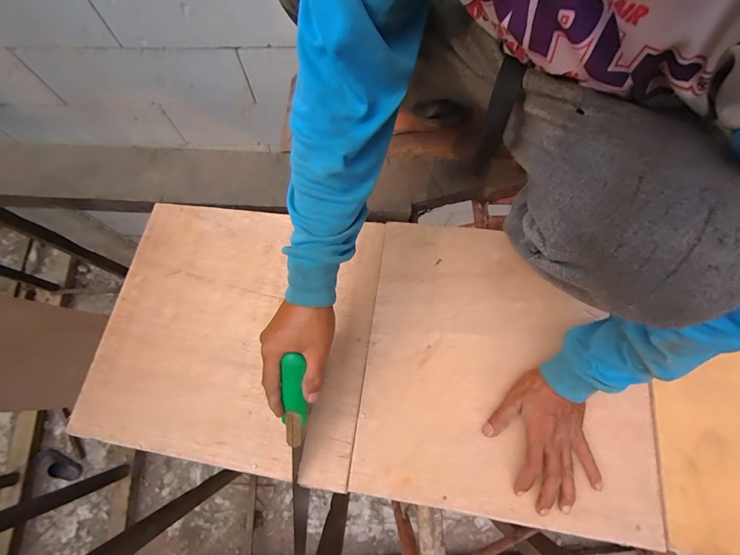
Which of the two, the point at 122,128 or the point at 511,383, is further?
the point at 122,128

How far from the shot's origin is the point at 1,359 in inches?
53.31

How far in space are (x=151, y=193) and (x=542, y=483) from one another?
789mm

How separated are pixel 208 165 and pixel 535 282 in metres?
0.630

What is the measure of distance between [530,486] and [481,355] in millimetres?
168

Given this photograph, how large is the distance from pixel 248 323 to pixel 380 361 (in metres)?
0.222

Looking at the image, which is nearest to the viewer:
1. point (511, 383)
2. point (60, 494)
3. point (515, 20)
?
point (515, 20)

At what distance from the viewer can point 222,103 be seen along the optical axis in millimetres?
1151

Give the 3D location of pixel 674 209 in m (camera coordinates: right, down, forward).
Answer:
(0.188, -0.042, 0.209)

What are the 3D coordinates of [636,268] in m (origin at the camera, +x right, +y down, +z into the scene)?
(0.172, -0.006, 0.220)

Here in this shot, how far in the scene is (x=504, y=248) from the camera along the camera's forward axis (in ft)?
1.832

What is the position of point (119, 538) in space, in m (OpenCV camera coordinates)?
(-0.788, 0.825, 1.097)

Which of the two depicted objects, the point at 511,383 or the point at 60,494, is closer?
the point at 511,383

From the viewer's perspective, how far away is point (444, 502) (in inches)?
17.60

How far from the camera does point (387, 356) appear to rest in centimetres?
51.7

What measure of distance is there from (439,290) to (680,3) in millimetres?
403

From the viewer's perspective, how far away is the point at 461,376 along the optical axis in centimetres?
49.1

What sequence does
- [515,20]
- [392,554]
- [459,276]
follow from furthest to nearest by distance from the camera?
1. [392,554]
2. [459,276]
3. [515,20]

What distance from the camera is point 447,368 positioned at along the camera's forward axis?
0.498m

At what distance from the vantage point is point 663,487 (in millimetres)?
427

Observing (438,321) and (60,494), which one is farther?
(60,494)

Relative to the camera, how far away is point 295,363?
368 millimetres

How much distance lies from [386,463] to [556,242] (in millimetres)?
358
